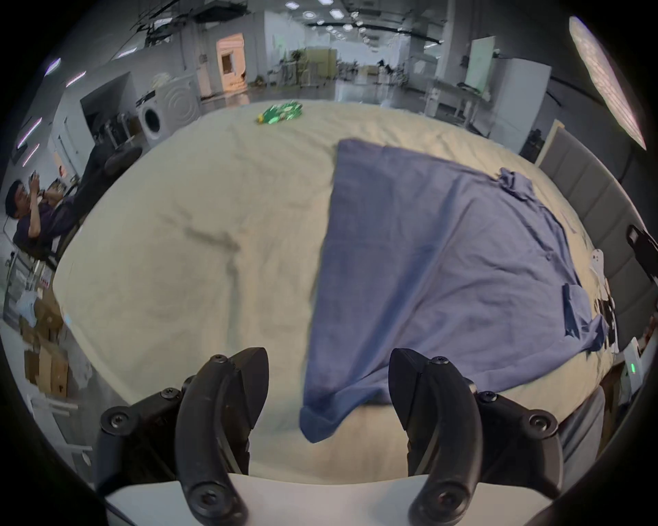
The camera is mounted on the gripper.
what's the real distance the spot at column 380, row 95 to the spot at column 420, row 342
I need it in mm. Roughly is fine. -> 4944 millimetres.
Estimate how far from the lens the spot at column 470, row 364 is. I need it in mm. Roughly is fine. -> 154 millimetres.
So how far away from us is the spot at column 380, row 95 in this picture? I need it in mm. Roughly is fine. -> 3160 millimetres.
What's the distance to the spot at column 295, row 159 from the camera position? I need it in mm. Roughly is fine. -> 328 millimetres.
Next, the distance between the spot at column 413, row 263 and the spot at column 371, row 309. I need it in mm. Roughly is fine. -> 77 millimetres.
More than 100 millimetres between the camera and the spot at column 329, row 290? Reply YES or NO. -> YES.
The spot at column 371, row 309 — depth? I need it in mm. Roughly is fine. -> 184 millimetres.
